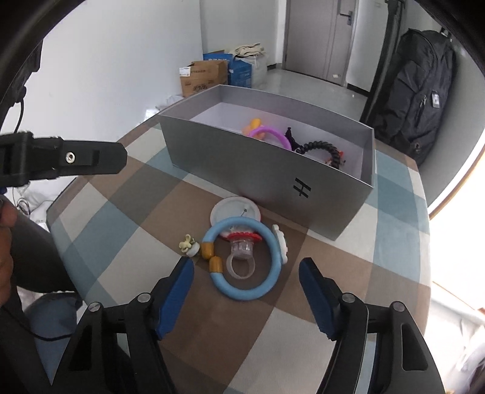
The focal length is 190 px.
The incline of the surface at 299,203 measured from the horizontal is 89 degrees.
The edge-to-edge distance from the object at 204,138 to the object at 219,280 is 20 millimetres.
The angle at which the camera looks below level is 50 degrees.
